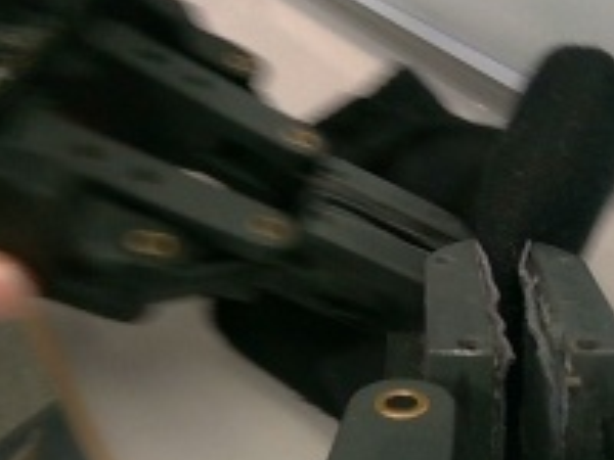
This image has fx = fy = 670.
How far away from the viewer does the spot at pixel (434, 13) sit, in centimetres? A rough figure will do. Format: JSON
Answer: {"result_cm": 24}
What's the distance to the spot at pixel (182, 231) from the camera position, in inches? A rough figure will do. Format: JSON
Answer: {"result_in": 5}
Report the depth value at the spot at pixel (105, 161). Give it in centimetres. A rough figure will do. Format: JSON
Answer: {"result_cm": 12}
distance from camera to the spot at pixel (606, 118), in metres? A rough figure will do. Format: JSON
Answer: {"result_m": 0.11}
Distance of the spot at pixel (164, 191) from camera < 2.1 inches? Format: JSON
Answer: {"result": false}
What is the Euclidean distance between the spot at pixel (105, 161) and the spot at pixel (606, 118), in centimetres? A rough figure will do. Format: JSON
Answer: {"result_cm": 9}
